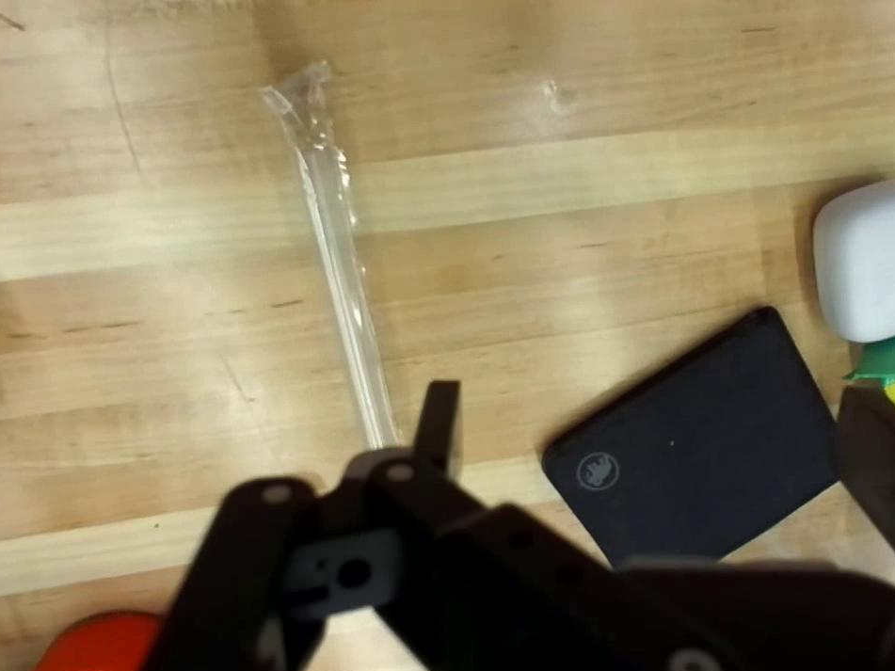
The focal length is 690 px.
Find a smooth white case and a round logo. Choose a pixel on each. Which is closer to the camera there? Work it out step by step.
Smooth white case: at (882, 224), depth ~ 25.6 cm
Round logo: at (597, 471), depth ~ 29.6 cm
Compare the depths: 25.6 < 29.6
Closer to the camera: smooth white case
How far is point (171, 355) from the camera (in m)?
0.26
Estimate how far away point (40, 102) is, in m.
0.23
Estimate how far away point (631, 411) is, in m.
0.29
